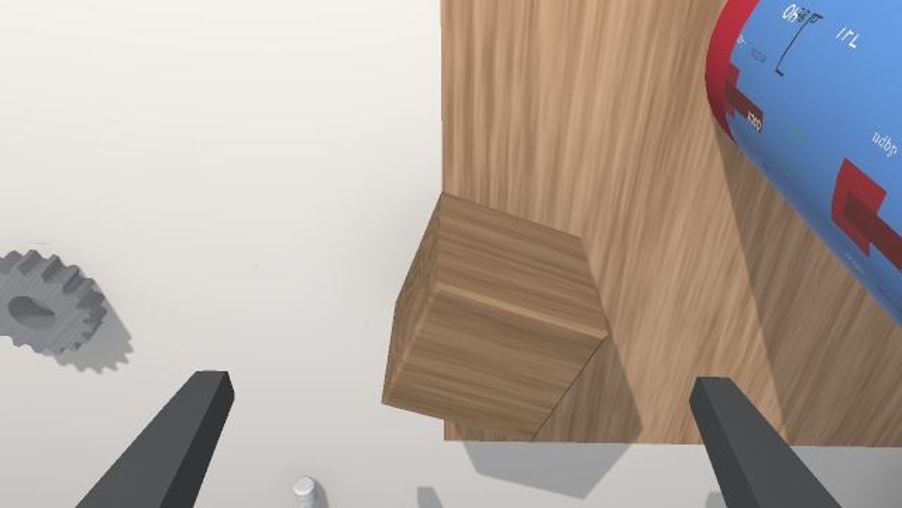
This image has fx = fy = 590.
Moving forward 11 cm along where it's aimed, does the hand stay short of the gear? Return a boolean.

false

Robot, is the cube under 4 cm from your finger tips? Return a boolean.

true

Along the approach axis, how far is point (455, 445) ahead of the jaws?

6.8 cm

